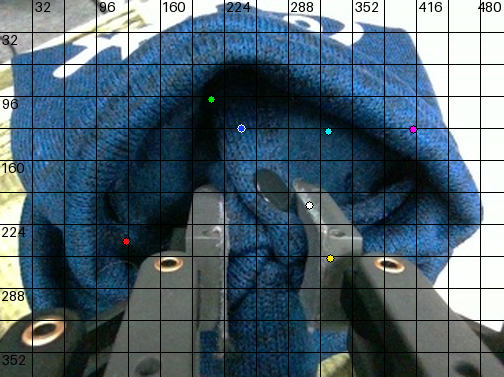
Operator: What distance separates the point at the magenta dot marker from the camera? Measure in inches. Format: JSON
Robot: {"result_in": 3.5}
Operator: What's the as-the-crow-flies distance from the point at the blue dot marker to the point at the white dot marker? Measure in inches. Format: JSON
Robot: {"result_in": 1.2}
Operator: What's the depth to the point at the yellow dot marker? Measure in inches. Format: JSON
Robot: {"result_in": 3.2}
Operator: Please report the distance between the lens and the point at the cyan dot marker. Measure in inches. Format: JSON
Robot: {"result_in": 4.1}
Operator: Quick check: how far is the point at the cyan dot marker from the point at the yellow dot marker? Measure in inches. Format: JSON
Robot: {"result_in": 1.7}
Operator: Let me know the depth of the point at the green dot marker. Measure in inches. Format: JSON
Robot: {"result_in": 3.8}
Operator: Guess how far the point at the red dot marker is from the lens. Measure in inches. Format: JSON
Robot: {"result_in": 4.0}
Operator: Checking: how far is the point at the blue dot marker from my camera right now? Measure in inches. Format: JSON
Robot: {"result_in": 3.9}
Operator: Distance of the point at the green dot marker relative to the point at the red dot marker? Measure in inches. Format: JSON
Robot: {"result_in": 1.9}
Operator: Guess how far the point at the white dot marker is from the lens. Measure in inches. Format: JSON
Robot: {"result_in": 3.7}
